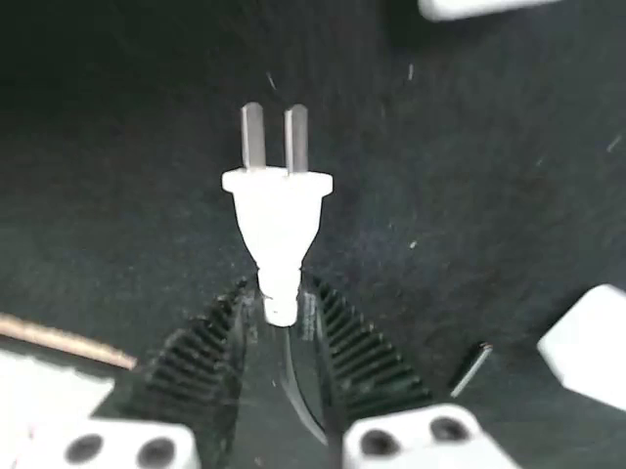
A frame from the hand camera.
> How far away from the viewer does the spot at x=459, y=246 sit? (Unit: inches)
About 5.7 in
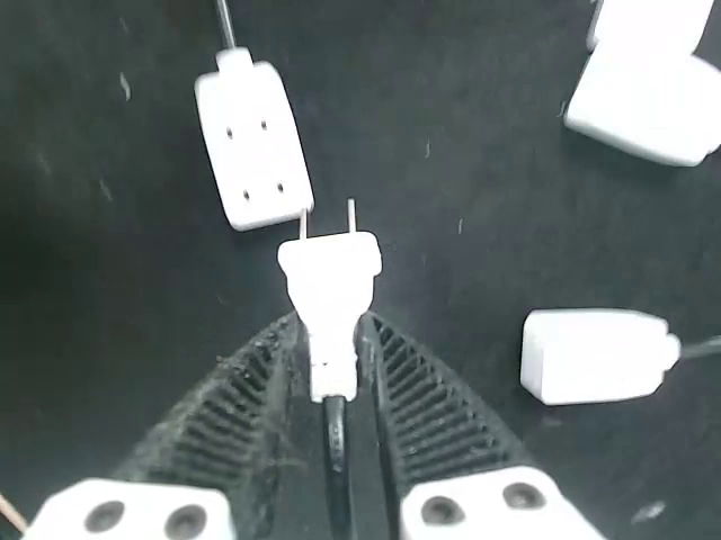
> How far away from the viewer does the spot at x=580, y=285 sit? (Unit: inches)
About 8.0 in
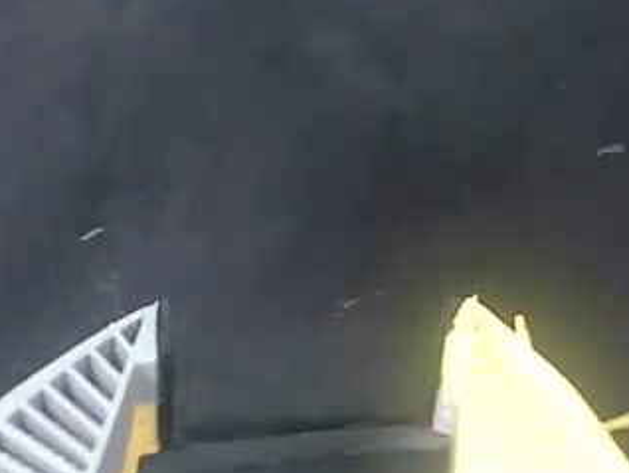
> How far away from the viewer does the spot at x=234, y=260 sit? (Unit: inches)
About 6.4 in
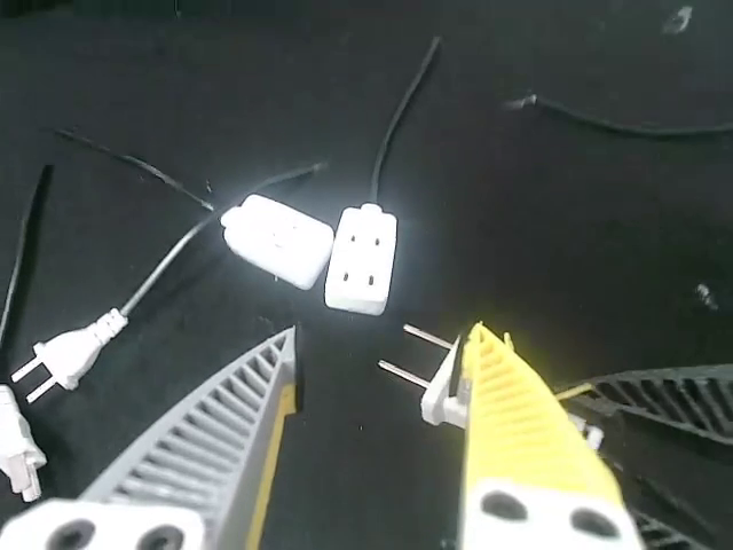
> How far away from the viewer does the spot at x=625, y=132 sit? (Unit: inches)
About 12.0 in
